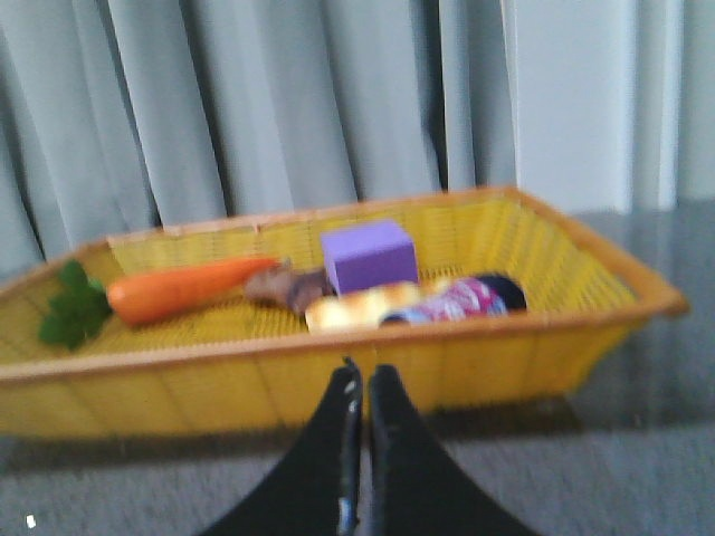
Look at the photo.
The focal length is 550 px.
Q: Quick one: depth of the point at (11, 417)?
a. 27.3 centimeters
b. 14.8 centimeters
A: a
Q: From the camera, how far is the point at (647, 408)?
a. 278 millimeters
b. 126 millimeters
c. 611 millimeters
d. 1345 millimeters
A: a
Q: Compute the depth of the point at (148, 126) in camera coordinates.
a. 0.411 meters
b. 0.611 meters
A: b
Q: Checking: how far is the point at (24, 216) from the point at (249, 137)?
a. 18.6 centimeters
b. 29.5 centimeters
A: b
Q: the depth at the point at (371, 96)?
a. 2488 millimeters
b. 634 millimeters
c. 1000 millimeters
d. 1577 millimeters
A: b
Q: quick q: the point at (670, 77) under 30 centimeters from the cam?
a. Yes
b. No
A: b
